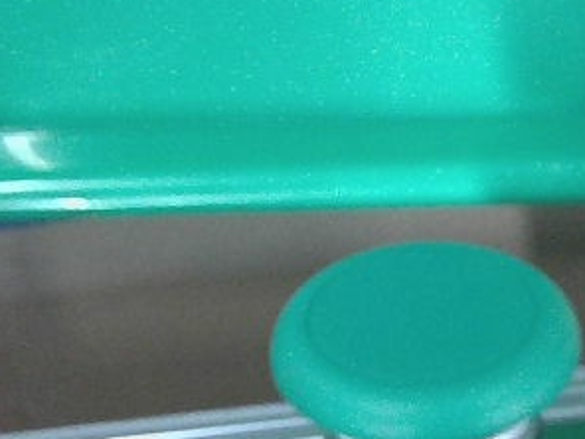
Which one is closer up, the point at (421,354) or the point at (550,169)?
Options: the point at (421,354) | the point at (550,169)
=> the point at (421,354)
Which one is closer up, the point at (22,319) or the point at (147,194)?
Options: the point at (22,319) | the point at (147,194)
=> the point at (147,194)
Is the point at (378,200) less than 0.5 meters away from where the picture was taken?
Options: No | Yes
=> Yes
